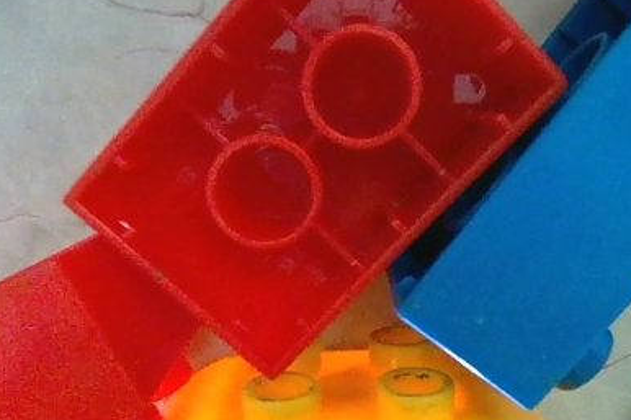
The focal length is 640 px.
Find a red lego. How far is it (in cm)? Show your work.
Location: (362, 80)
Edges: (210, 27), (418, 235)
Apparent size = √((418 − 210)² + (235 − 27)²) = 294 px
True size ≈ 3.2 cm
Distance from the camera = focal length × true size / apparent size = 640 × 3.2 / 294 = 7.0 cm
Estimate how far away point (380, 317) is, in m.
0.100
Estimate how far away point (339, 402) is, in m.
0.082
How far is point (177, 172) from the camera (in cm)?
7.4
